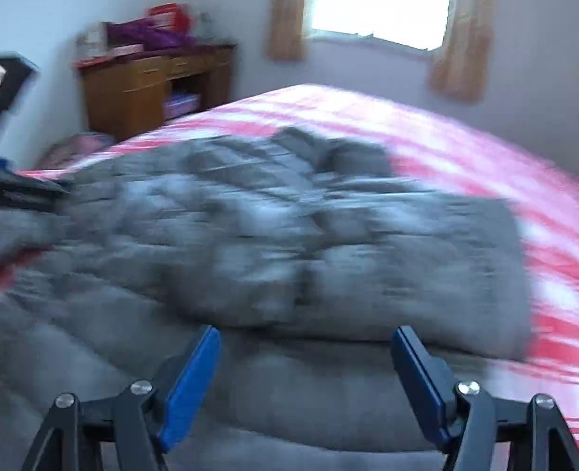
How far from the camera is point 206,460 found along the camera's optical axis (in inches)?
3.84

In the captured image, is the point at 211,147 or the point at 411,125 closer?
the point at 211,147

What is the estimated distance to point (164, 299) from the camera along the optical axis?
6.56 inches

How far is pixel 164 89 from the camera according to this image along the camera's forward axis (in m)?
1.48

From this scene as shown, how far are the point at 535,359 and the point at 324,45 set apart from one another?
217.9cm

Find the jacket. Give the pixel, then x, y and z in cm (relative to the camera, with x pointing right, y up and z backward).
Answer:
(264, 235), at (-2.0, 0.0, -22.7)

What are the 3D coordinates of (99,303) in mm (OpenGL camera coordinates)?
(-128, -42, -159)

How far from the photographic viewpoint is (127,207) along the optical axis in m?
0.24

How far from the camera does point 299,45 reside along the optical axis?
5.733 ft

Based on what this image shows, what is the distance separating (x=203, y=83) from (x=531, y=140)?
94.75 inches

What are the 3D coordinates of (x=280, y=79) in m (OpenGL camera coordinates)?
(-0.084, 1.213, -2.016)

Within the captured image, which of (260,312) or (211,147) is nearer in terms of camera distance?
(260,312)

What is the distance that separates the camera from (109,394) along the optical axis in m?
0.12

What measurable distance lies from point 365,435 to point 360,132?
64.9 centimetres

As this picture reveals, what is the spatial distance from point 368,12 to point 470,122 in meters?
1.07

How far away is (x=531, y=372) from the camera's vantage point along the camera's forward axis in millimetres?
164

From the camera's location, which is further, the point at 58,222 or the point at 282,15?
the point at 282,15

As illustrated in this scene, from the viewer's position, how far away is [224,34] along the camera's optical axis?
1.92 meters
